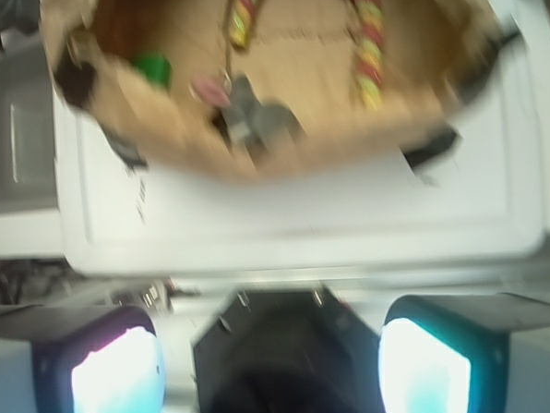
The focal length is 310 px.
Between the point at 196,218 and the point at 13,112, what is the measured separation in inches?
9.10

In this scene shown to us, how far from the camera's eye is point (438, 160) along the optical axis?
24.0 cm

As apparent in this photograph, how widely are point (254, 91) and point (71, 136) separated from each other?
174 mm

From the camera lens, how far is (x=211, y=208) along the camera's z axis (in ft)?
0.838

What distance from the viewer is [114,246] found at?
0.264m

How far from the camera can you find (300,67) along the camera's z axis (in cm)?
24.4

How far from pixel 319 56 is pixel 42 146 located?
27.3 centimetres

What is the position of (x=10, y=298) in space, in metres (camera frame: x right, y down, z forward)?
(-0.283, 0.098, 0.289)

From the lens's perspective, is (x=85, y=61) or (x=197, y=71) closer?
(x=85, y=61)

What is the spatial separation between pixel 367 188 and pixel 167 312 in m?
0.198

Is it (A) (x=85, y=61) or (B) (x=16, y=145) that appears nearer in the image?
(A) (x=85, y=61)

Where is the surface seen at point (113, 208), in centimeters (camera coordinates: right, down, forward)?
(-14.5, 0.1, 26.3)

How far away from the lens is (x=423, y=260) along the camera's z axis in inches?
9.56

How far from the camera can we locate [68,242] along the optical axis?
26.9 cm

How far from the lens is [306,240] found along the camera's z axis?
250 millimetres

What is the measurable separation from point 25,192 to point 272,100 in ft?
0.864

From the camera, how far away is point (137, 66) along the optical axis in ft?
0.811

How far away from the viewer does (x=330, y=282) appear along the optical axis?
249mm

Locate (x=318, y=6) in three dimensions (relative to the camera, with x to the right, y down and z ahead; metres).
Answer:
(0.035, -0.161, 0.242)

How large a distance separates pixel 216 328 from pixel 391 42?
260 millimetres
